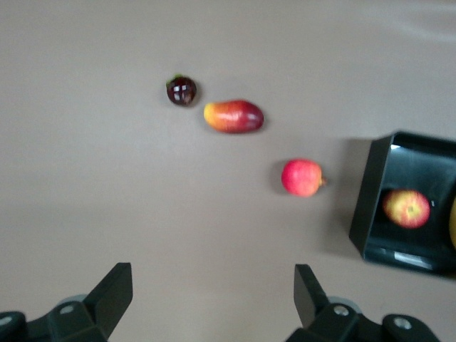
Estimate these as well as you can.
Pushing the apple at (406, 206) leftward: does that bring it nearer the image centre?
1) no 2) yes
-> 2
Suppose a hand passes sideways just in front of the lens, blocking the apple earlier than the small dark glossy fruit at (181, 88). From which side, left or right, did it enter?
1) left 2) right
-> 2
